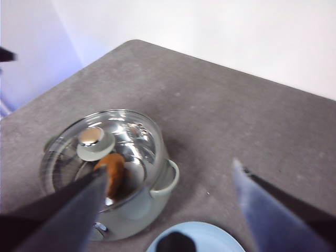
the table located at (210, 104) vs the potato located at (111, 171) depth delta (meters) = 0.231
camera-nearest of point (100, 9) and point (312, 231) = point (312, 231)
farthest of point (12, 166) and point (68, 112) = point (68, 112)
